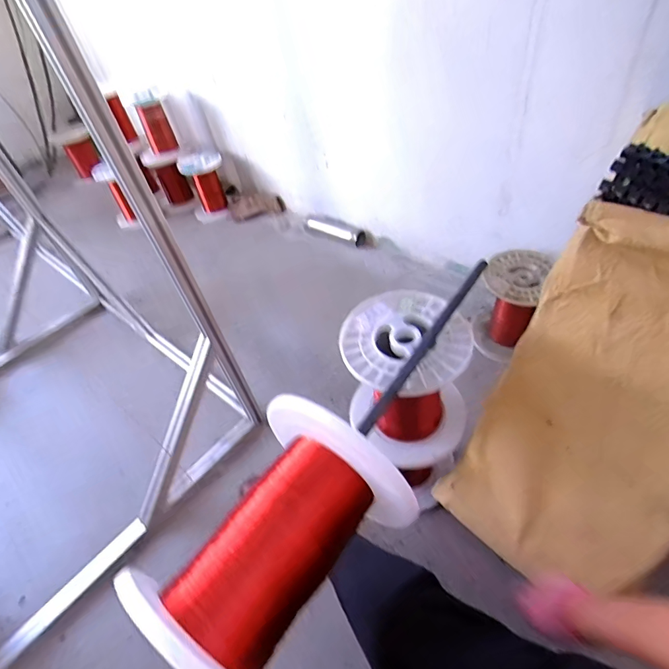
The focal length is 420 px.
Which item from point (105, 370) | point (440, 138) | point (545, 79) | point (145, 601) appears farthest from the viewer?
point (105, 370)

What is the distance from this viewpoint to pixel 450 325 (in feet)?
2.099

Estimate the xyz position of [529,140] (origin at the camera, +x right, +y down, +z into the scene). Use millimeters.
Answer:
(444, -438, 927)

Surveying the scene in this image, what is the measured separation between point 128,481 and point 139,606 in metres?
0.795

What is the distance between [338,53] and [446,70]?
1.117ft

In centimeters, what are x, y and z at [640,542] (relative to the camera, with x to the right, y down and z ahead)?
(42.6, 28.9, 56.5)

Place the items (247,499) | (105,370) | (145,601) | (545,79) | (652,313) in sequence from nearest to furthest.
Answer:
(145,601)
(247,499)
(652,313)
(545,79)
(105,370)

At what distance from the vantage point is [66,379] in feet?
4.323

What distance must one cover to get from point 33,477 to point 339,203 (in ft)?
3.882

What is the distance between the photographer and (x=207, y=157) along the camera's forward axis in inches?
65.17

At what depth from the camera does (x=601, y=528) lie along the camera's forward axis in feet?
1.944

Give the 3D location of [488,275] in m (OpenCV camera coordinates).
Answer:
(0.383, -0.147, 1.023)

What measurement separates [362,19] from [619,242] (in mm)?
909

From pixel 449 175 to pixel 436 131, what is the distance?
0.119 metres

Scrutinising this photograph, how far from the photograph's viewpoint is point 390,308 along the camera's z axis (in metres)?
0.682

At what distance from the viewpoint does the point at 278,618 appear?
1.340ft

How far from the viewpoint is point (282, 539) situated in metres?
0.420

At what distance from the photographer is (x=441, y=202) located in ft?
3.970

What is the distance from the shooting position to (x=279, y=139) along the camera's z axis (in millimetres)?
1482

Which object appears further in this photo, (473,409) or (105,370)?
(105,370)

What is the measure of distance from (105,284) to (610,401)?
4.312 ft

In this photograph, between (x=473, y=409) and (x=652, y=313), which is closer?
(x=652, y=313)

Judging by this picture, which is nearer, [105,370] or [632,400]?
[632,400]
